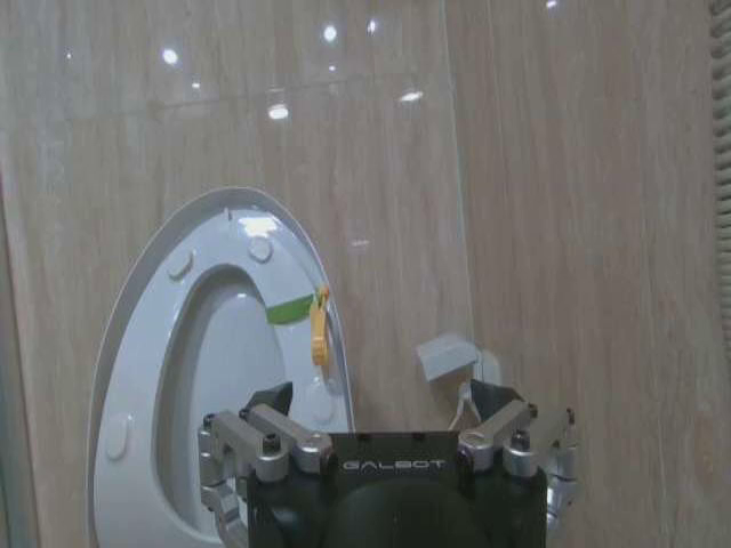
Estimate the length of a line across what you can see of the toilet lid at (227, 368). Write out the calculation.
Physical span ≈ 37.1 cm
Edges: (97, 368), (346, 368)
Apparent span = 346 - 97 = 249 px
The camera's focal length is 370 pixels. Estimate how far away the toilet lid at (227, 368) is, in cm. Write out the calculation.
Distance from the camera = focal length × physical span / apparent span = 370 × 37.1 / 249 = 55.1 cm
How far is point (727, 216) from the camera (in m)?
0.310
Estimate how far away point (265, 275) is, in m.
0.582
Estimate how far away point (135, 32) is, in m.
0.864
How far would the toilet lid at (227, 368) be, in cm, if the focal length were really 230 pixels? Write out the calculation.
Distance from the camera = focal length × physical span / apparent span = 230 × 37.1 / 249 = 34.3 cm
